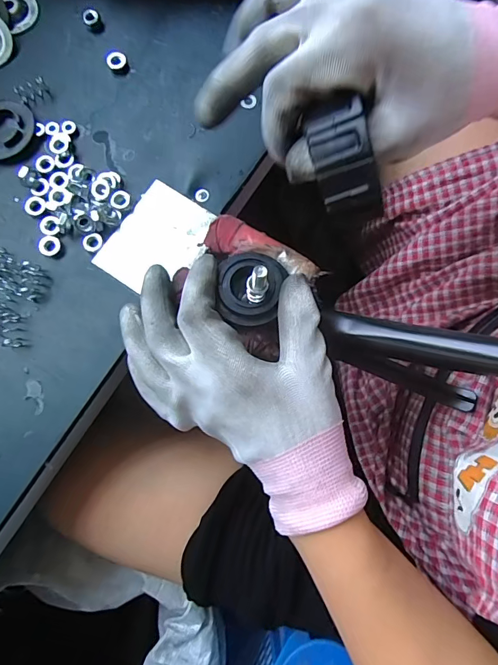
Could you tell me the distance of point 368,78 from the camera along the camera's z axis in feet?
0.593

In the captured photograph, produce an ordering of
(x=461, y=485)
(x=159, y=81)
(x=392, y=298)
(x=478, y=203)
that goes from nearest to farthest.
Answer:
(x=461, y=485)
(x=159, y=81)
(x=478, y=203)
(x=392, y=298)

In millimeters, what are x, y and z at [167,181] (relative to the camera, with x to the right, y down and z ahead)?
(-58, -107, 291)

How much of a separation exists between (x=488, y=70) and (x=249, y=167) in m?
0.152

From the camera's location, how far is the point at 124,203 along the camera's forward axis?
281mm

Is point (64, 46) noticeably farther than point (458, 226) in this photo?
No

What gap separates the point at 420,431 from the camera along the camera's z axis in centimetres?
32.1

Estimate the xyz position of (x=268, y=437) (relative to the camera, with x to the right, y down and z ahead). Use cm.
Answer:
(1.0, 5.4, 21.1)

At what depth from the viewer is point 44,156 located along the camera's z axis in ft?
0.951

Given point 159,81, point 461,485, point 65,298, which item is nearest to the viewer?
point 461,485

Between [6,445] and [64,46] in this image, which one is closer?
[6,445]

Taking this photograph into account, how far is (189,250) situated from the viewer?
0.909 ft

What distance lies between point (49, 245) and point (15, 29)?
179 mm

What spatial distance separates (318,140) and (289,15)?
0.056 metres

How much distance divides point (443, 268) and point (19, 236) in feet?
1.186

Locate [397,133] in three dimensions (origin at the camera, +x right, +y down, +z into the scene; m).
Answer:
(0.069, -0.093, 0.192)

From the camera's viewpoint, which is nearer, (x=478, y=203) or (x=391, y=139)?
(x=391, y=139)

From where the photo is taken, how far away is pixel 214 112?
0.211m

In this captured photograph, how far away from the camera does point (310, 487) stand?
0.703ft

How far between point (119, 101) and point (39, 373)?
0.204 m

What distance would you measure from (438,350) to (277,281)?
0.094 meters

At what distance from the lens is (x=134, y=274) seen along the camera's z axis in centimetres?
27.4

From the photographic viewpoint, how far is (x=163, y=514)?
305 mm
